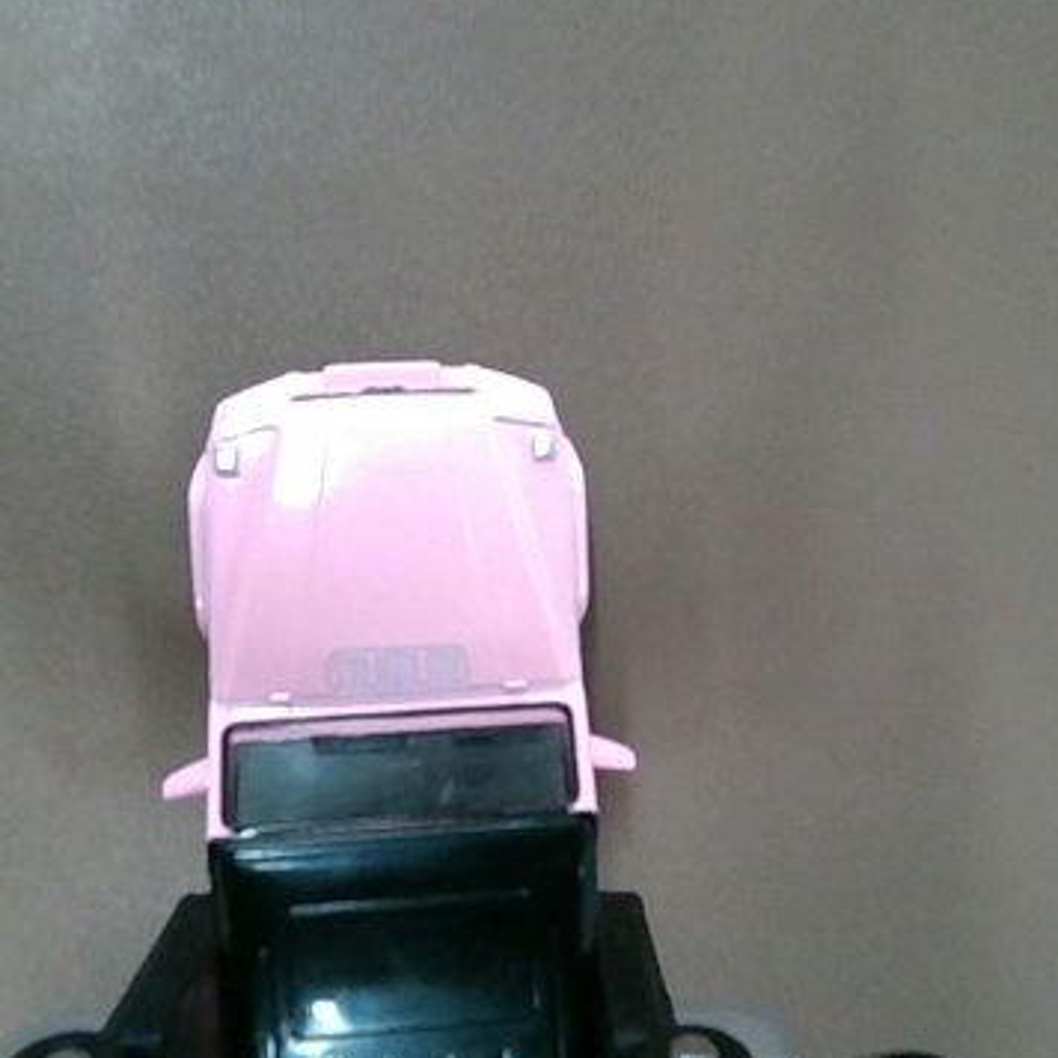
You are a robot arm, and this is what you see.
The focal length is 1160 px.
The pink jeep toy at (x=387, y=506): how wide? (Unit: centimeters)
4.9
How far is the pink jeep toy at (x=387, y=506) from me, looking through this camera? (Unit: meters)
0.141
